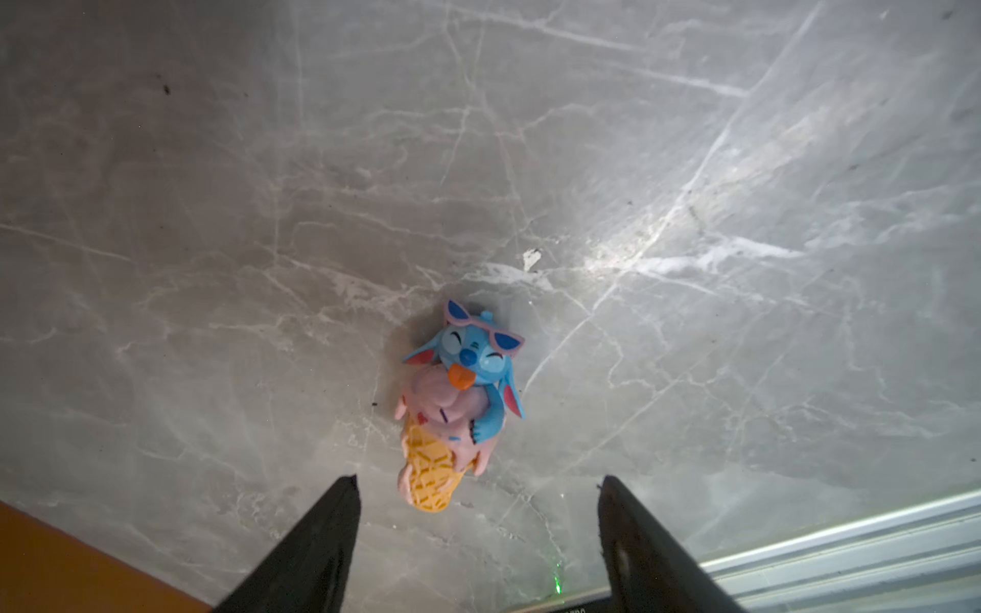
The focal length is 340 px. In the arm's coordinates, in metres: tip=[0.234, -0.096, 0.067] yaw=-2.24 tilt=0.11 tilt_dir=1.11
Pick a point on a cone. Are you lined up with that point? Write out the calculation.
Cone: pixel (457, 403)
Spot straight below the gripper: (488, 429)
Gap right in the image ~ -0.011 m
Gap up in the image ~ 0.006 m
Image right, in the arm's axes = (cos(yaw), sin(yaw)) = (cos(-2.24), sin(-2.24)) = (-0.620, -0.784)
Image up, in the arm's axes = (-sin(yaw), cos(yaw)) = (0.784, -0.620)
Move = gap right * image right + gap up * image up = -0.011 * (-0.620, -0.784) + 0.006 * (0.784, -0.620) = (0.012, 0.005) m
Goal = tip + move = (0.234, -0.096) + (0.012, 0.005) = (0.246, -0.091) m
Distance to move = sqrt(0.012**2 + 0.005**2) = 0.013 m
Lined up (within 0.02 m)? 0.013 < 0.02, so yes
